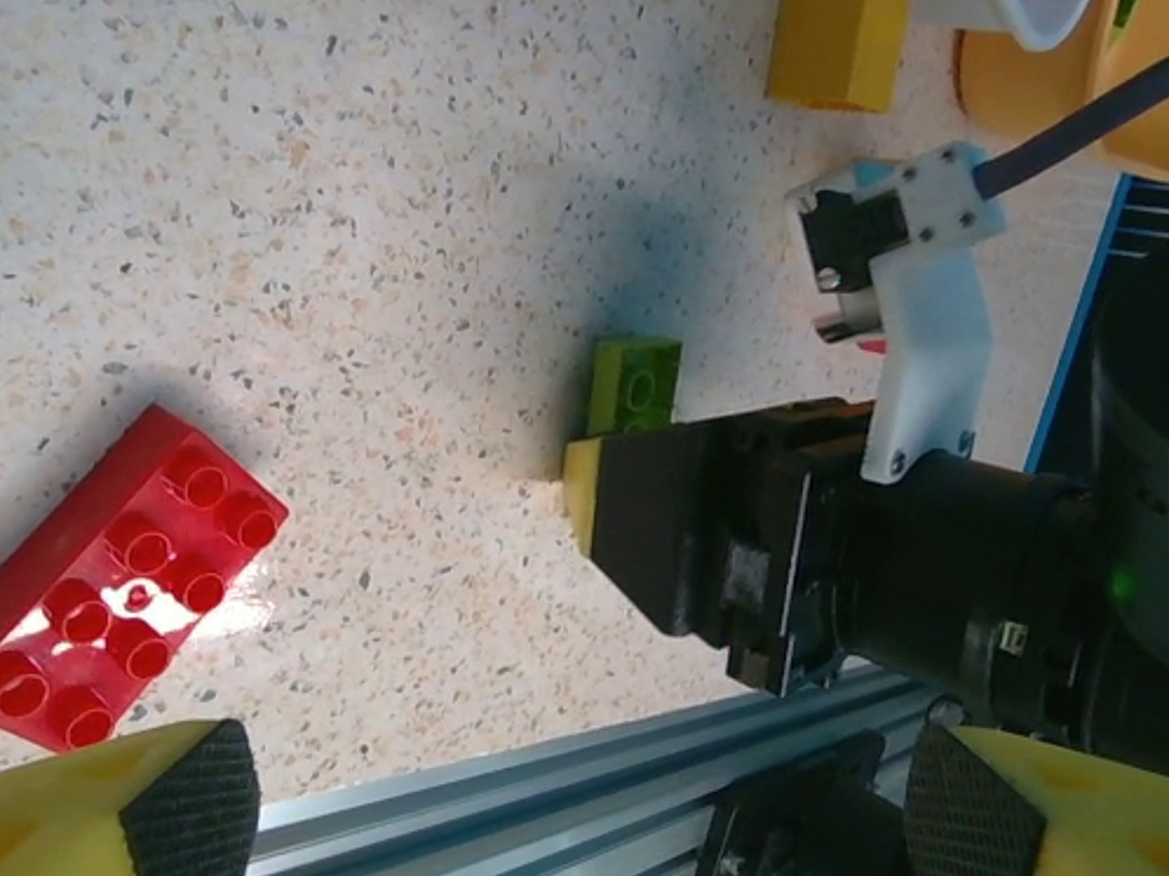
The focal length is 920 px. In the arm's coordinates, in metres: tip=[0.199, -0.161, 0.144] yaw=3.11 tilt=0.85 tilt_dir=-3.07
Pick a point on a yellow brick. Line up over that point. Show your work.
Yellow brick: pixel (836, 38)
Where the gripper would land: (65, 433)
Error right in the image ≈ 0.243 m
Error up in the image ≈ 0.072 m
Image right, in the arm's axes = (cos(yaw), sin(yaw)) = (cos(3.11), sin(3.11)) = (-1.000, 0.032)
Image up, in the arm's axes = (-sin(yaw), cos(yaw)) = (-0.032, -1.000)
Move = error right · image right + error up · image up = 0.243 · (-1.000, 0.032) + 0.072 · (-0.032, -1.000) = (-0.245, -0.064) m
Target = tip + move = (0.199, -0.161) + (-0.245, -0.064) = (-0.046, -0.225) m
Length of the move = √((-0.245)² + (-0.064)²) = 0.253 m
Already lined up (within 0.02 m)? 0.253 ≥ 0.02, so no
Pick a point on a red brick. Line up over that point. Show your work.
Red brick: pixel (106, 604)
Where the gripper would land: (65, 433)
Error right in the image ≈ -0.006 m (measured parallel to the ground, though from here the point appears right of the landing spot)
Error up in the image ≈ -0.027 m
Image right, in the arm's axes = (cos(yaw), sin(yaw)) = (cos(3.11), sin(3.11)) = (-1.000, 0.032)
Image up, in the arm's axes = (-sin(yaw), cos(yaw)) = (-0.032, -1.000)
Move = error right · image right + error up · image up = -0.006 · (-1.000, 0.032) + (-0.027) · (-0.032, -1.000) = (0.007, 0.027) m
Target = tip + move = (0.199, -0.161) + (0.007, 0.027) = (0.206, -0.134) m
Length of the move = √(0.007² + 0.027²) = 0.028 m
Already lined up (within 0.02 m)? 0.028 ≥ 0.02, so no
